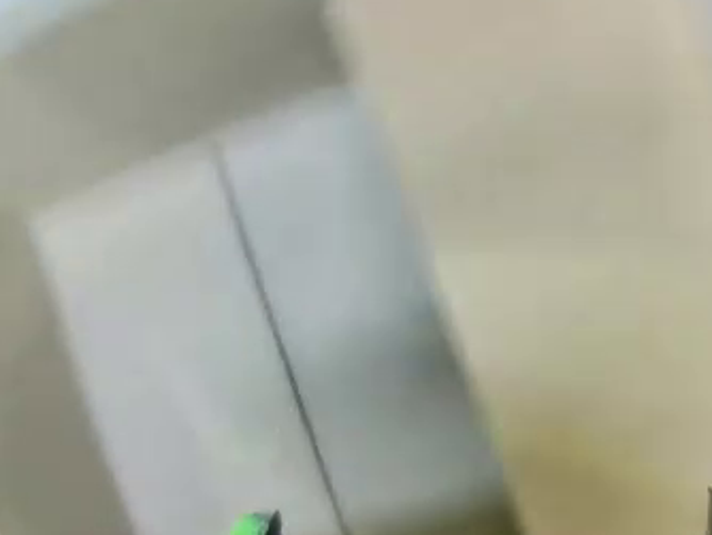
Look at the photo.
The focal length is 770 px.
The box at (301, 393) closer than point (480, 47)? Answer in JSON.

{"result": false}

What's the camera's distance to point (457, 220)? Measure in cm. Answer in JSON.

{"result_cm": 23.9}

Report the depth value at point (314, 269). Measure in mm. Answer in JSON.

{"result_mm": 381}

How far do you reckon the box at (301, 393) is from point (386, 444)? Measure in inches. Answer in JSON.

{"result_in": 2.0}

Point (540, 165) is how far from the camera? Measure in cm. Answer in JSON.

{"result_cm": 23.8}

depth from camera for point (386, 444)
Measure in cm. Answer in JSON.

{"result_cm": 37.5}

